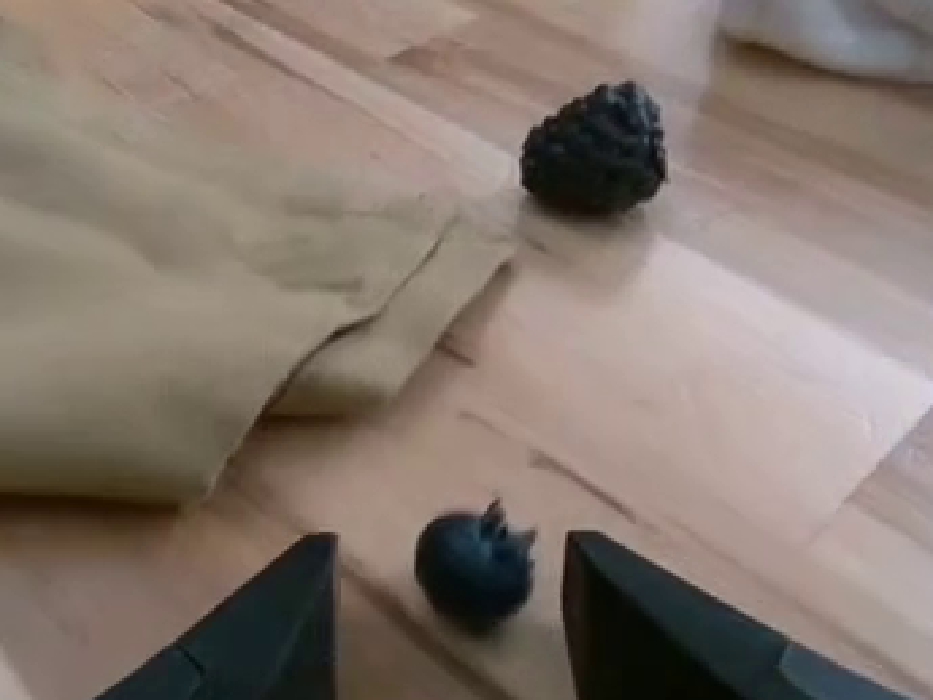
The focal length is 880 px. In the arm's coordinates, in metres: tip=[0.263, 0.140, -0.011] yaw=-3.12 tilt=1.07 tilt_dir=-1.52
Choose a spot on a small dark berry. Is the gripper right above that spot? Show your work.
Small dark berry: pixel (471, 566)
Spot straight below the gripper: (465, 567)
Error right in the image ≈ 0.001 m
Error up in the image ≈ -0.001 m
Image right, in the arm's axes = (cos(yaw), sin(yaw)) = (cos(-3.12), sin(-3.12)) = (-1.000, -0.022)
Image up, in the arm's axes = (-sin(yaw), cos(yaw)) = (0.022, -1.000)
Move = error right × image right + error up × image up = 0.001 × (-1.000, -0.022) + (-0.001) × (0.022, -1.000) = (-0.001, 0.001) m
Goal = tip + move = (0.263, 0.140) + (-0.001, 0.001) = (0.262, 0.141) m
Distance to move = √((-0.001)² + 0.001²) = 0.001 m
Lined up (within 0.02 m)? 0.001 < 0.02, so yes
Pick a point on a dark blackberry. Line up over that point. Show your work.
Dark blackberry: pixel (593, 147)
Spot straight below the gripper: (465, 567)
Error right in the image ≈ 0.029 m
Error up in the image ≈ 0.084 m
Image right, in the arm's axes = (cos(yaw), sin(yaw)) = (cos(-3.12), sin(-3.12)) = (-1.000, -0.022)
Image up, in the arm's axes = (-sin(yaw), cos(yaw)) = (0.022, -1.000)
Move = error right × image right + error up × image up = 0.029 × (-1.000, -0.022) + 0.084 × (0.022, -1.000) = (-0.027, -0.085) m
Goal = tip + move = (0.263, 0.140) + (-0.027, -0.085) = (0.236, 0.055) m
Distance to move = √((-0.027)² + (-0.085)²) = 0.089 m
Already lined up (within 0.02 m)? 0.089 ≥ 0.02, so no
